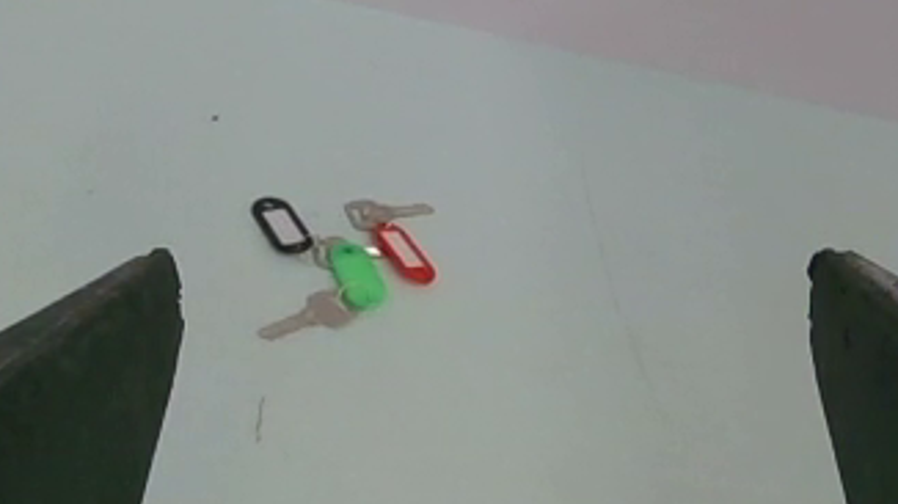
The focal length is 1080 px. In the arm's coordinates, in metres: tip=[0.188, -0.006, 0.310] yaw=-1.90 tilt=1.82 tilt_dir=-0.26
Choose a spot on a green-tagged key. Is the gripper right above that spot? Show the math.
Green-tagged key: pixel (356, 268)
Spot straight below the gripper: below the picture
Error right in the picture ≈ 0.001 m
Error up in the picture ≈ 0.323 m
Picture right, in the arm's axes = (cos(yaw), sin(yaw)) = (cos(-1.90), sin(-1.90)) = (-0.323, -0.946)
Picture up, in the arm's axes = (-sin(yaw), cos(yaw)) = (0.946, -0.323)
Move = error right × picture right + error up × picture up = 0.001 × (-0.323, -0.946) + 0.323 × (0.946, -0.323) = (0.305, -0.105) m
Target = tip + move = (0.188, -0.006) + (0.305, -0.105) = (0.493, -0.111) m
Length of the move = √(0.305² + (-0.105)²) = 0.323 m
Lined up (within 0.02 m)? 0.323 ≥ 0.02, so no
